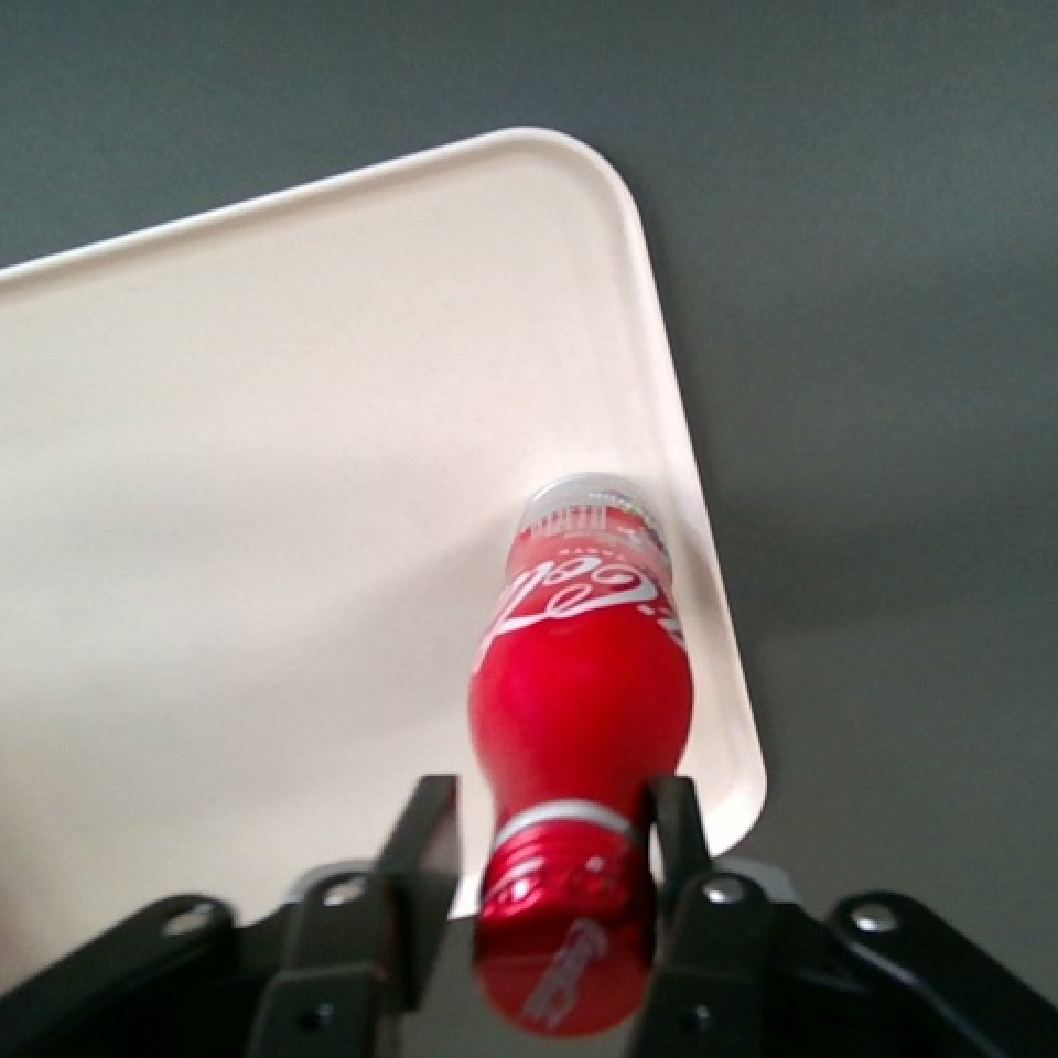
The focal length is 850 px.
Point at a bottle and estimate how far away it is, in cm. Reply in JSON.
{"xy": [578, 688], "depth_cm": 15.8}
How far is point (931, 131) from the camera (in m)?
0.266
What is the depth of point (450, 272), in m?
0.271
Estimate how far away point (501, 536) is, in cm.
29.6
